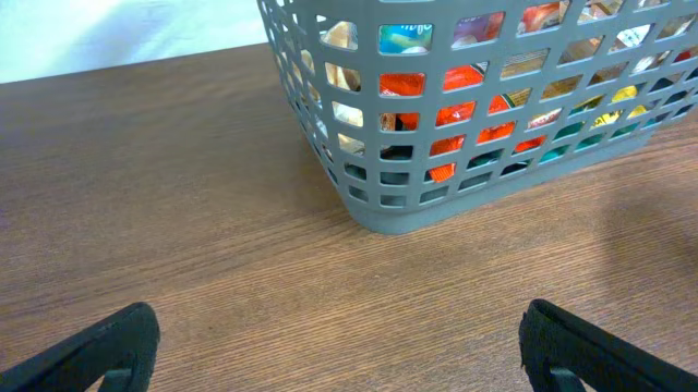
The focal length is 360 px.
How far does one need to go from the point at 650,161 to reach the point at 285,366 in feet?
1.227

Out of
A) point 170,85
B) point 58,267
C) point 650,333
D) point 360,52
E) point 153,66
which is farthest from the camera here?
point 153,66

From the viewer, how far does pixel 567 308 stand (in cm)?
23.5

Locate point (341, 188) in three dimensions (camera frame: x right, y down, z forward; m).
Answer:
(-0.006, -0.006, 0.261)

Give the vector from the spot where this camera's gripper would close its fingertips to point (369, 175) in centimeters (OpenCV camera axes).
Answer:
(1.3, -4.7, 13.0)

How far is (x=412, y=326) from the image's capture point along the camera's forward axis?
0.230 meters

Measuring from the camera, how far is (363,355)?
218 millimetres

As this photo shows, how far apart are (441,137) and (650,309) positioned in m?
0.188

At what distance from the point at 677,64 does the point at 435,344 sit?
24.5 centimetres

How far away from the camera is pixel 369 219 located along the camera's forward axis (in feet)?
0.897

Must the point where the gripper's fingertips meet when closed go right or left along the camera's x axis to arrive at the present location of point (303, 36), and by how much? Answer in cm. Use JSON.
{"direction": "left", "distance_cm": 2.1}

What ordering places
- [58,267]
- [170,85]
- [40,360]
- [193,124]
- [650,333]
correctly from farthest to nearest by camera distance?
[170,85] → [193,124] → [58,267] → [650,333] → [40,360]

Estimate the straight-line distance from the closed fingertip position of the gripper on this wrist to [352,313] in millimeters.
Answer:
149

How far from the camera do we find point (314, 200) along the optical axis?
31.2 cm

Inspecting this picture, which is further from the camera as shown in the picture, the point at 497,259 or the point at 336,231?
the point at 336,231

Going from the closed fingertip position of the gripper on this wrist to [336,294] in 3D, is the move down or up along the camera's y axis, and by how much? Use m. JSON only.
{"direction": "down", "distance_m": 0.035}

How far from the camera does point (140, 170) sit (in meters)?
0.349

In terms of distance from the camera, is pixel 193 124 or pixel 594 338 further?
pixel 193 124

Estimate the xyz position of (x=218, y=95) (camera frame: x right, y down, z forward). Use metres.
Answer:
(-0.166, -0.129, 0.448)

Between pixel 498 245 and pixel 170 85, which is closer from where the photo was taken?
pixel 498 245

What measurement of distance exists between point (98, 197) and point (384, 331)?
0.286 m

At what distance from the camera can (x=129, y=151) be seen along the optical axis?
372 millimetres

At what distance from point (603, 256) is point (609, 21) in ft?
0.563

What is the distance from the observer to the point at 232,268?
0.875 feet

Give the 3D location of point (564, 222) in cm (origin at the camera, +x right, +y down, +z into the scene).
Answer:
(17.5, 2.1, 28.6)

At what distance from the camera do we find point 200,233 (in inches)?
11.44

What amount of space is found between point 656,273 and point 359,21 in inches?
10.72
